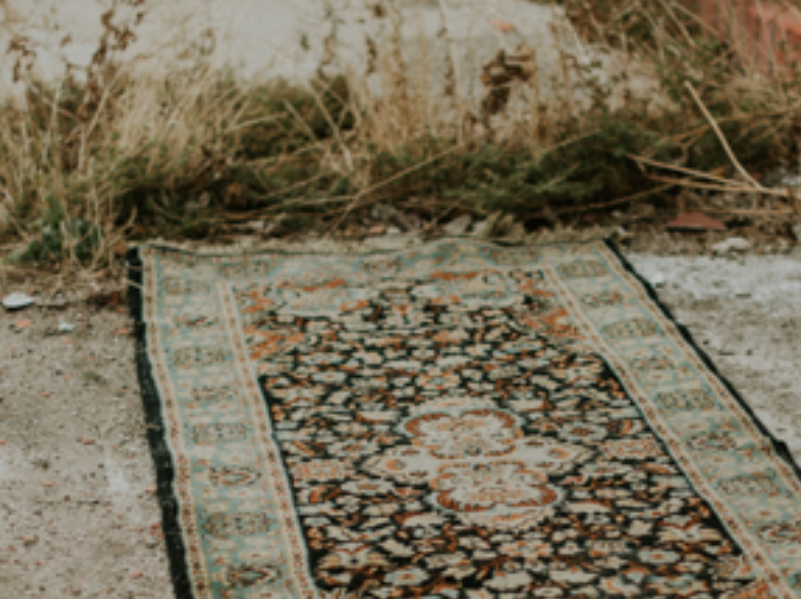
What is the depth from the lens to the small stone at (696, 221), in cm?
534.8
